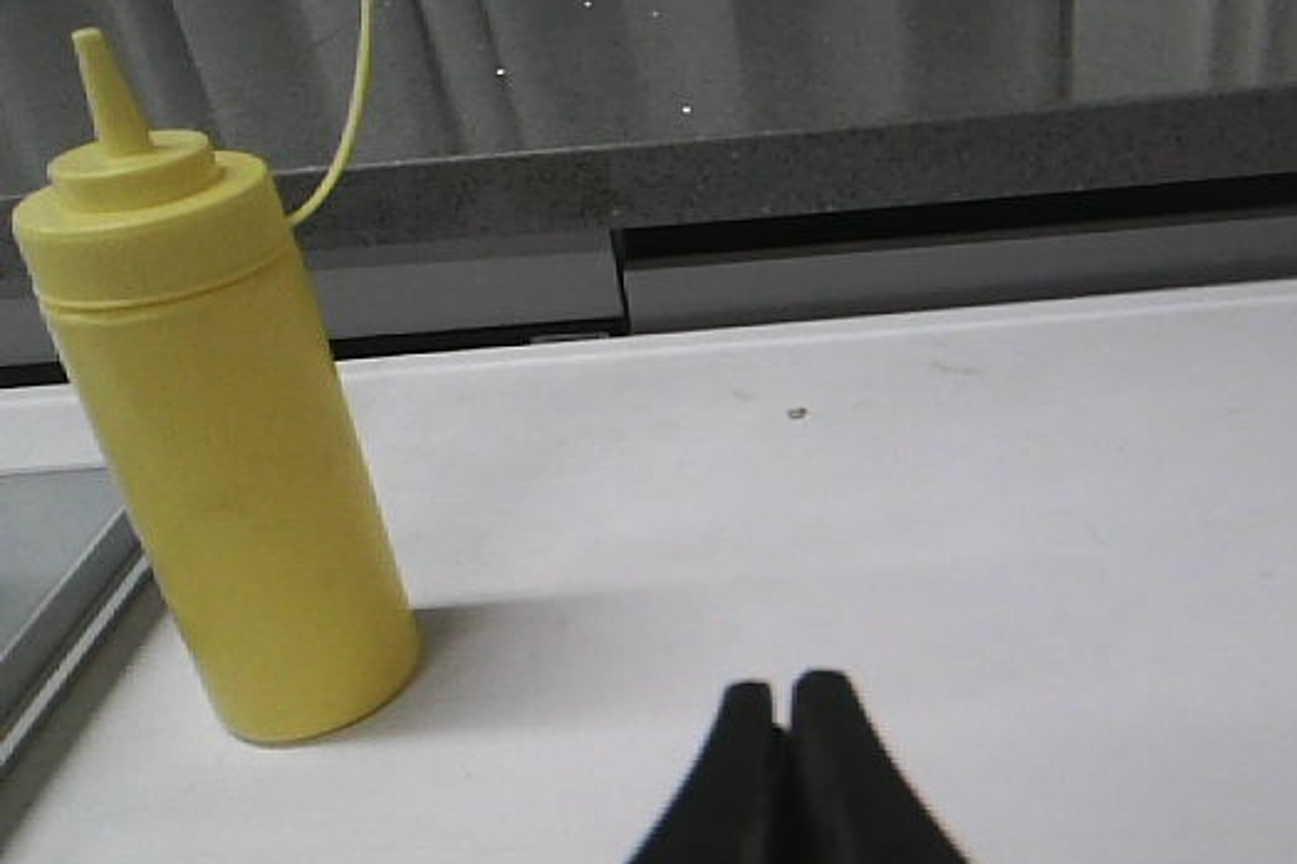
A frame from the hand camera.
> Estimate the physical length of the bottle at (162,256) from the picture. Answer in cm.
20.1
